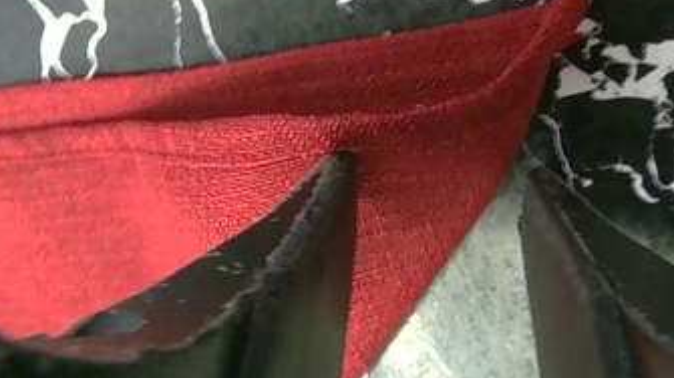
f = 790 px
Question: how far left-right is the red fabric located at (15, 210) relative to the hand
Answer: 116mm to the left

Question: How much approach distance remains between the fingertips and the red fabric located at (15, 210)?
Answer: 32mm

